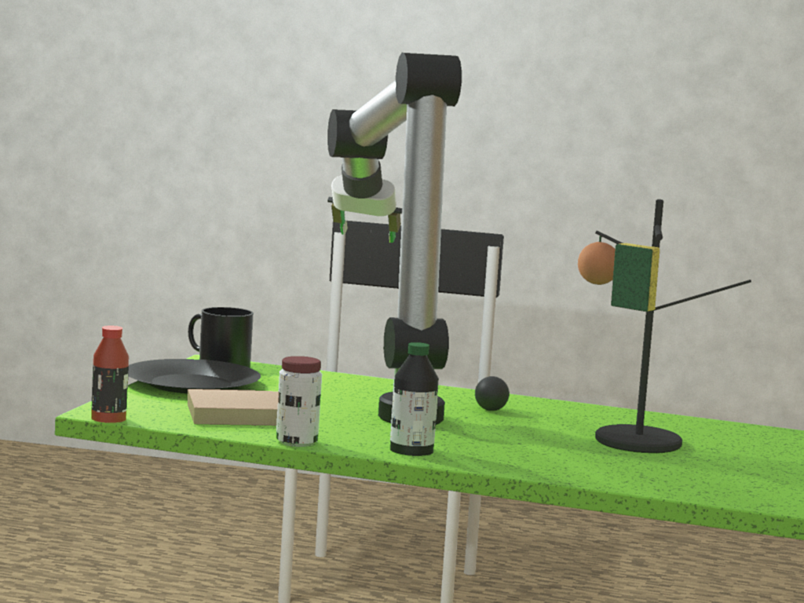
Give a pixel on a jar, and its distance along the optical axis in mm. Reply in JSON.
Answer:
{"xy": [299, 401], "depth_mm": 2736}

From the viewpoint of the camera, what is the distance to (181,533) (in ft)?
15.955

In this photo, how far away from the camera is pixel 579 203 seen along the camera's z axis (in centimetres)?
525.8

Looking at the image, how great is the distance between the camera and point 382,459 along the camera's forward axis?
106.75 inches

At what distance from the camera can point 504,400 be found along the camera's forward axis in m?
3.046

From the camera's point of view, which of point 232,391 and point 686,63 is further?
point 686,63

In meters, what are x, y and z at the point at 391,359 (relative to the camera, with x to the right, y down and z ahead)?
(-0.016, 0.090, 2.924)

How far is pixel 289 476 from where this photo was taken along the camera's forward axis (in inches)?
170.26

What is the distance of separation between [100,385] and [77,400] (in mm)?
2858

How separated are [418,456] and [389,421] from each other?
198mm

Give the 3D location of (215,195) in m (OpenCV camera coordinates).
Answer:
(-0.537, -0.306, 5.445)

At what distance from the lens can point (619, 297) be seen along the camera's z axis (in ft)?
8.963

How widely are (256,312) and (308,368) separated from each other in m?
2.760

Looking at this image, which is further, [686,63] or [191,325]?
[686,63]

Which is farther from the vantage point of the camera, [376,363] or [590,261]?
[376,363]

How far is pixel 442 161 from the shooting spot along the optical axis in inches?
114.72

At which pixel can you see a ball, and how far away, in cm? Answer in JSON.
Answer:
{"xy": [491, 393], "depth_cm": 303.7}

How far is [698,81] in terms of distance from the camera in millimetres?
5148

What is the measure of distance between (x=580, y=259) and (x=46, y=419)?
307.0 centimetres
